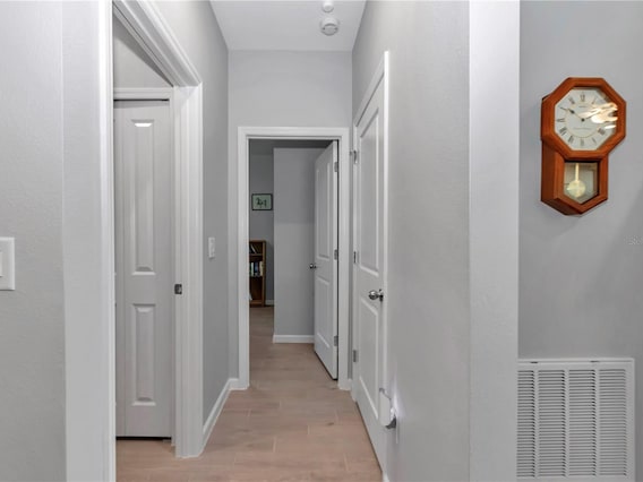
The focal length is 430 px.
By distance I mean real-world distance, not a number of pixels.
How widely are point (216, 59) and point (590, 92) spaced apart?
2.22m

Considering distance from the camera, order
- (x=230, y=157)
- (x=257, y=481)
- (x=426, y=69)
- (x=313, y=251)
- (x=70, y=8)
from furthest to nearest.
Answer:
(x=313, y=251) → (x=230, y=157) → (x=257, y=481) → (x=426, y=69) → (x=70, y=8)

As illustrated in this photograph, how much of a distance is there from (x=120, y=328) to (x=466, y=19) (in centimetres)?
231

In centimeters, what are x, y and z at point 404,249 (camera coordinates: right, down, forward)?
(34, 3, 175)

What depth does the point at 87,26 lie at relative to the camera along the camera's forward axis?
1076 millimetres

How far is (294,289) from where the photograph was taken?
4.77m

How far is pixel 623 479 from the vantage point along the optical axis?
164 centimetres

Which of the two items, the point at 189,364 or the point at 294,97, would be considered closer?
the point at 189,364

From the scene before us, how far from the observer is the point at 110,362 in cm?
118

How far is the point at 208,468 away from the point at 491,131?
6.83 ft

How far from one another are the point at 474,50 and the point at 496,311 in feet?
2.13

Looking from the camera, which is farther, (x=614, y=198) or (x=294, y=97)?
(x=294, y=97)

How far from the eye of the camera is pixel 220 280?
2.94 metres

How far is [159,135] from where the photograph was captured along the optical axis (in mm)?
2416

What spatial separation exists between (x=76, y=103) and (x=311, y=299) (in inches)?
154

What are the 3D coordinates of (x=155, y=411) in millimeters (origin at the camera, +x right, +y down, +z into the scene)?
(-970, 995, 2472)

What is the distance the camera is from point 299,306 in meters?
4.80

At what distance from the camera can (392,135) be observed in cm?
196

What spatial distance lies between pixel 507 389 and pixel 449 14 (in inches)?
40.0

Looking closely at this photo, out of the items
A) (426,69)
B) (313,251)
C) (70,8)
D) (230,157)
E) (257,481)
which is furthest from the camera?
(313,251)

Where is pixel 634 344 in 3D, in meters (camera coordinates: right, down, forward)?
(1.19, 0.39, 1.67)

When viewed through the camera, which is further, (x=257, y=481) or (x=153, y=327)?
(x=153, y=327)

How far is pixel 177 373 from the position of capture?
2289mm
